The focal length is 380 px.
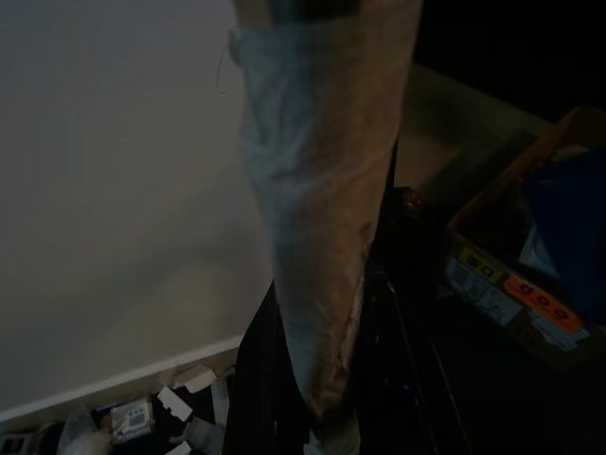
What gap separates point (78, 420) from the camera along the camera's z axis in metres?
0.600

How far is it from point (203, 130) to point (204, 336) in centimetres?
38.0

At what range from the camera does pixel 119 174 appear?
306 mm

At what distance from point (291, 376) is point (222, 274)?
405 millimetres

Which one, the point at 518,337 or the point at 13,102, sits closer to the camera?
the point at 13,102

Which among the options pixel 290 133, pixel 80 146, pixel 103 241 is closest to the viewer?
pixel 290 133

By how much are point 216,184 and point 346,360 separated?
0.976 ft

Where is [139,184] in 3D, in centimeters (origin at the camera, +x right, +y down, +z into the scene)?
(-13.9, -3.9, 31.9)

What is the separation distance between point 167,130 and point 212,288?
0.795 ft

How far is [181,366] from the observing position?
0.622 m

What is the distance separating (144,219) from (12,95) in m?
0.143

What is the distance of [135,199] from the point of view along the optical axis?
0.331 meters

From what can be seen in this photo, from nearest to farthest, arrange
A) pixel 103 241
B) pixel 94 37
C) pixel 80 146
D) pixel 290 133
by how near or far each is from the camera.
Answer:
pixel 290 133 → pixel 94 37 → pixel 80 146 → pixel 103 241

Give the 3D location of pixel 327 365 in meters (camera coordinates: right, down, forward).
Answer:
(0.004, 0.023, 0.063)

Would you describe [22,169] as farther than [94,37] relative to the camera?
Yes

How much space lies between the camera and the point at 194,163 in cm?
31.8

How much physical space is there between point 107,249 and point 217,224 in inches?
4.32

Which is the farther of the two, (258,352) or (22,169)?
(22,169)

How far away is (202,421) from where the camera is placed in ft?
2.007

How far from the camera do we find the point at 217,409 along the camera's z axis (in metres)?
0.628

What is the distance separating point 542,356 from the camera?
24.53 inches

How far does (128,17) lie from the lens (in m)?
0.221

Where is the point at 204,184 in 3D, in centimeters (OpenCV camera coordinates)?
(-8.9, -4.1, 33.9)
